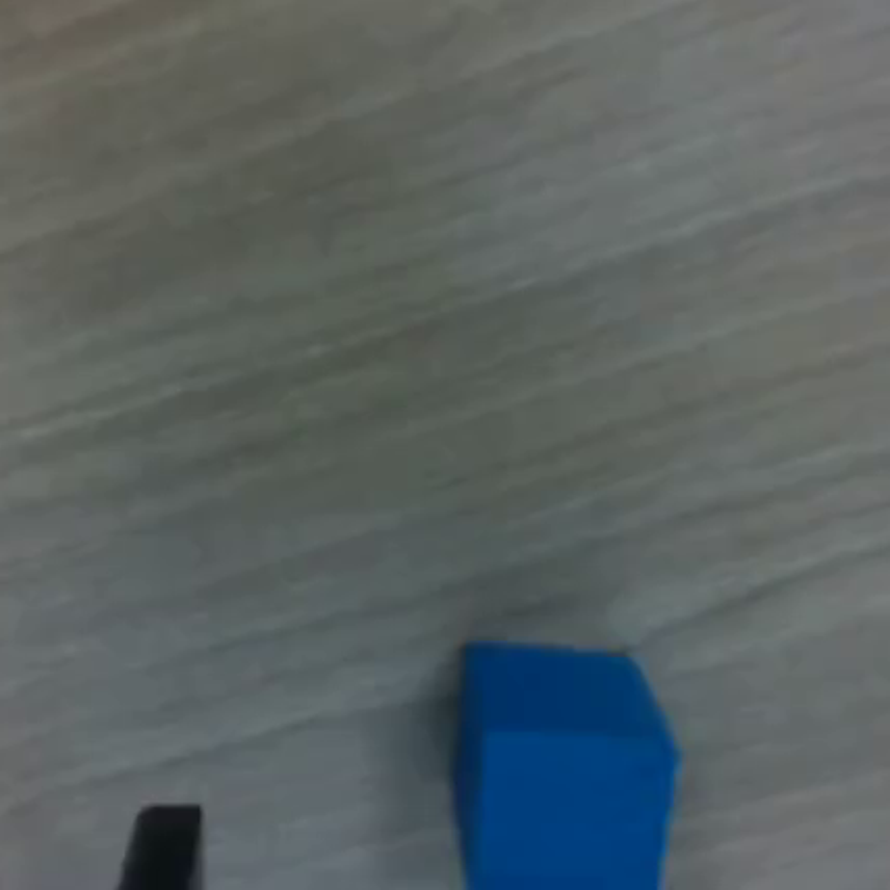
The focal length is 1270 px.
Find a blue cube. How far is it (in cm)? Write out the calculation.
Position in the image: (568, 749)
Endpoints: (456, 766), (676, 766)
Size in pixels = 676 − 456 = 220 px
True size ≈ 3.1 cm
Depth = focal length × true size / size in pixels = 1270 × 3.1 / 220 = 17.9 cm
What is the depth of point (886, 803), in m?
0.195
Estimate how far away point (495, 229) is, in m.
0.175
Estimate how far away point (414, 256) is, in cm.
17.6
